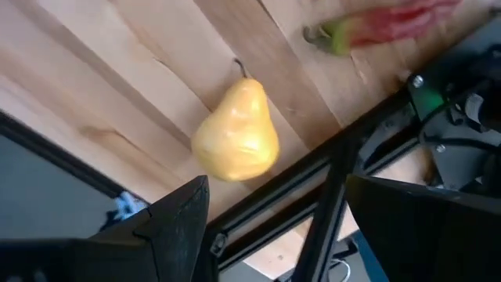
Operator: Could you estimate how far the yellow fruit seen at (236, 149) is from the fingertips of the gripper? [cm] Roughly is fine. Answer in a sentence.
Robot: The fingertips are 11cm from the yellow fruit seen at (236, 149).
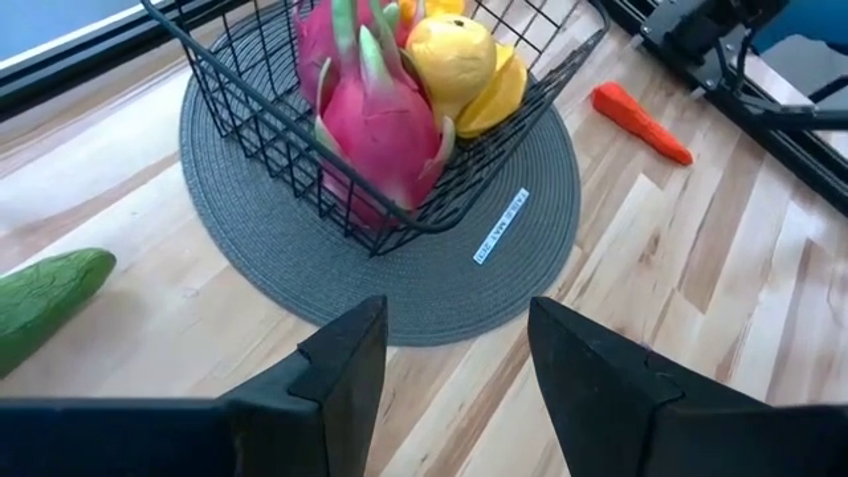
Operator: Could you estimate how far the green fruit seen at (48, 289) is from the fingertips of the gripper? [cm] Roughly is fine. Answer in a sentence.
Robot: The fingertips are 26cm from the green fruit seen at (48, 289).
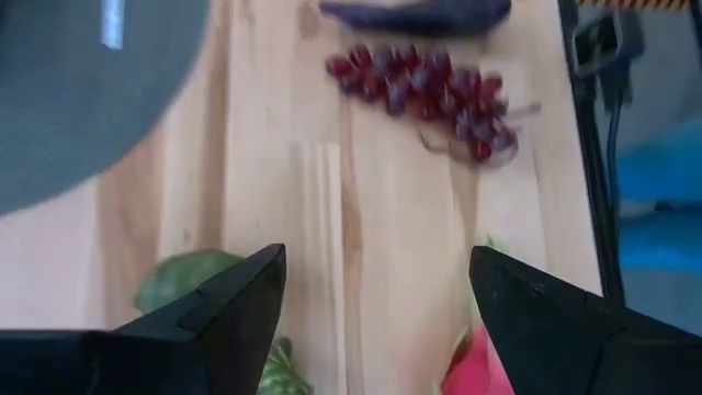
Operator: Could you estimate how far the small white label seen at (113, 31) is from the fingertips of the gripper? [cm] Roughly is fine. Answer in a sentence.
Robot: The fingertips are 29cm from the small white label seen at (113, 31).
